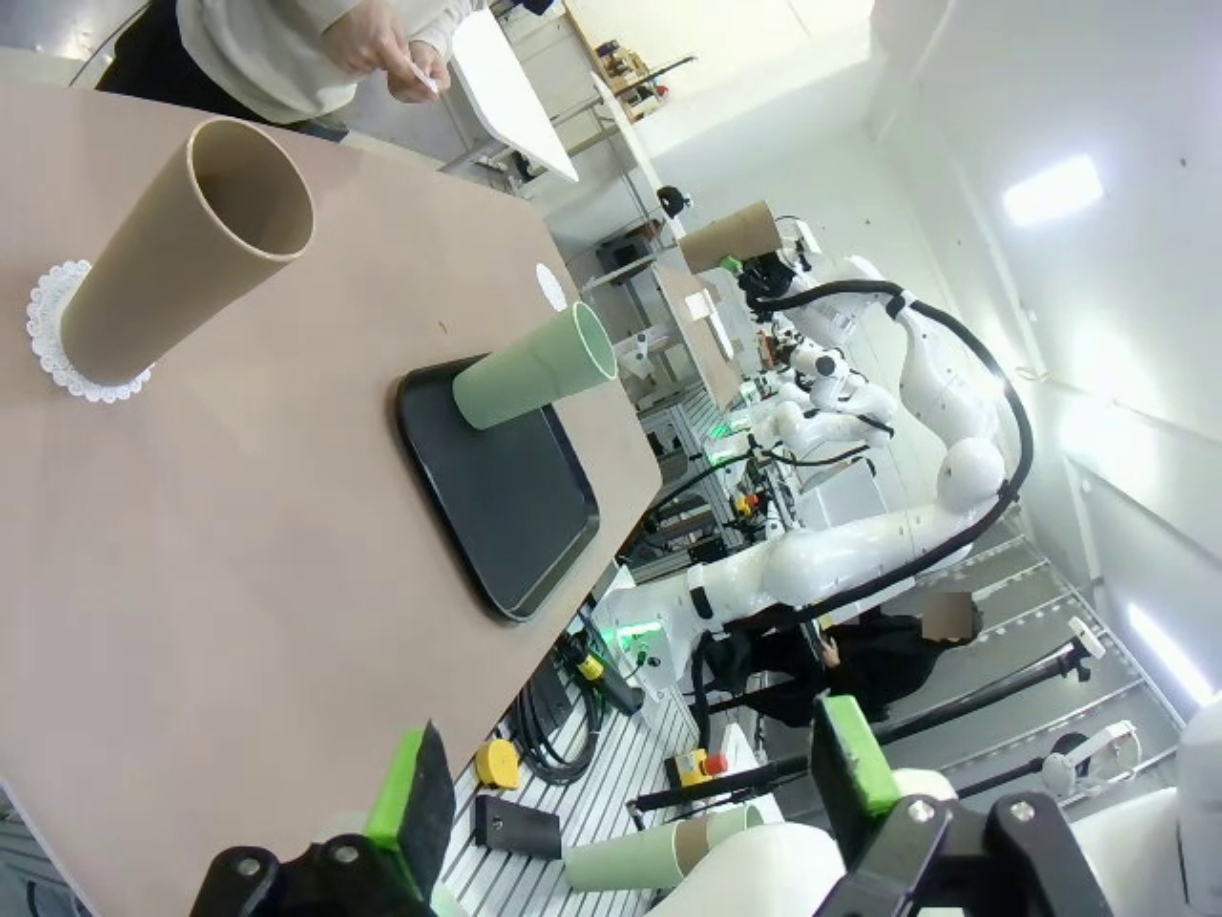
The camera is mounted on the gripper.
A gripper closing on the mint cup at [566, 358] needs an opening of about 2.6 inches.
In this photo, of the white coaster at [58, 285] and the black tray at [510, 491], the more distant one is the black tray.
